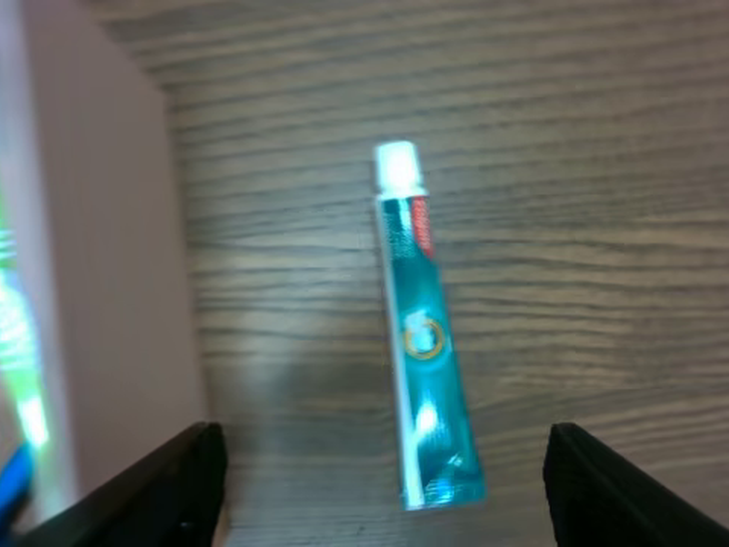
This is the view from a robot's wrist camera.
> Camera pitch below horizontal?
86 deg.
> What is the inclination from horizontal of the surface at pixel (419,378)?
12 deg.
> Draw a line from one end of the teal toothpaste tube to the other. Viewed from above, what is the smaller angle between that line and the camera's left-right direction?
84 deg.
